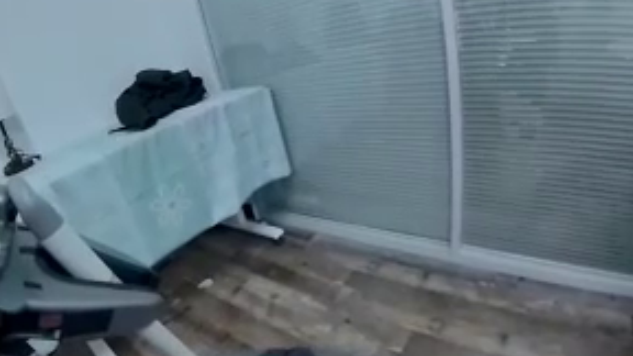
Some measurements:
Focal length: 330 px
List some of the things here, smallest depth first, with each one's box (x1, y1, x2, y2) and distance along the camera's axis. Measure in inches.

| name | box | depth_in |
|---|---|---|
| light blue tablecloth | [33, 88, 290, 266] | 40.6 |
| black bag | [114, 70, 207, 132] | 50.6 |

